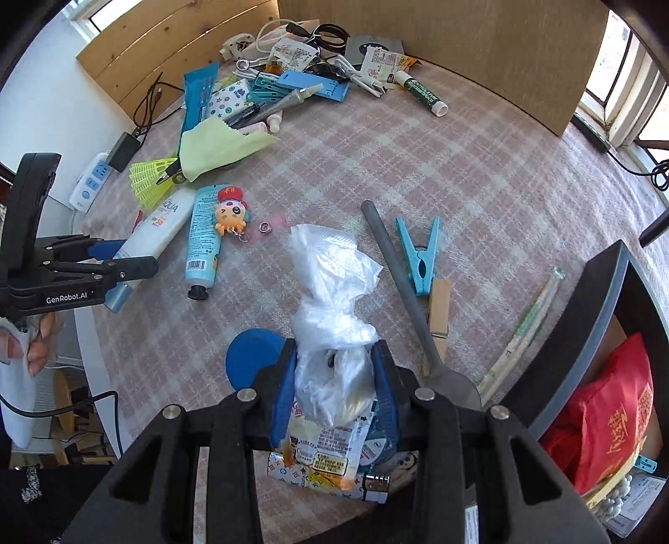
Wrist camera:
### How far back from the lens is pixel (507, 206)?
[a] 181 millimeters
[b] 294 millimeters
a

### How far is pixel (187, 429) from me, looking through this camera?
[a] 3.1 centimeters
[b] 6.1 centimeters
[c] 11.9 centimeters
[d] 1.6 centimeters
b

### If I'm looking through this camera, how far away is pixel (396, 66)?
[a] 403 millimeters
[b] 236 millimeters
b

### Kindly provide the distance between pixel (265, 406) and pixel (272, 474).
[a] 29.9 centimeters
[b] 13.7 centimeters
b

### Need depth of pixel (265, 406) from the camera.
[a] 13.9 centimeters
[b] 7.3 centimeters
b

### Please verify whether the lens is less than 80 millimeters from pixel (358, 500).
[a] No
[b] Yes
a

